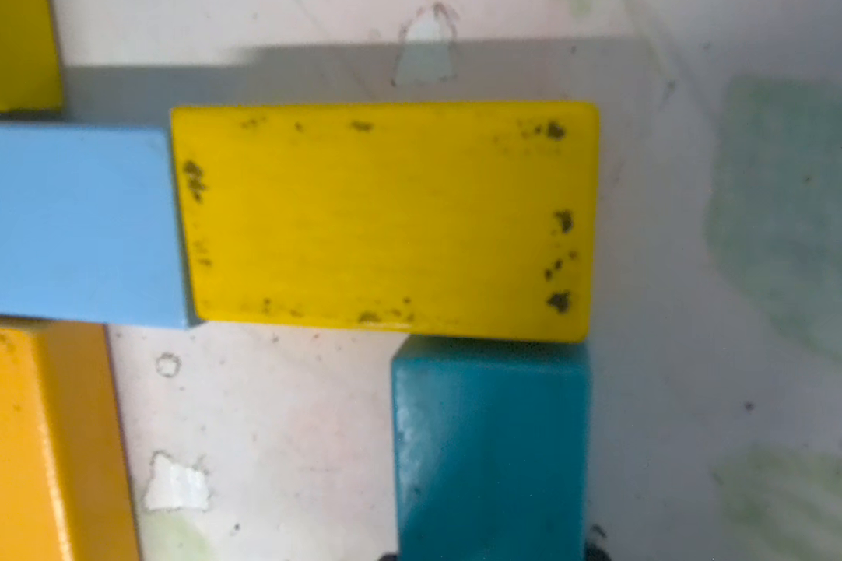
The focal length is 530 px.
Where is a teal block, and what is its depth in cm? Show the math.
Pixel: (489, 401)
Opposite edges: (399, 530), (584, 530)
Span in the image = 584 − 399 = 185 px
Actual span ≈ 2.7 cm
Depth = focal length × actual span ÷ span in the image = 530 × 2.7 ÷ 185 = 7.7 cm
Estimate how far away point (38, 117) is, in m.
0.094
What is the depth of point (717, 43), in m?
0.074
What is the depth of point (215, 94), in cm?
8.8
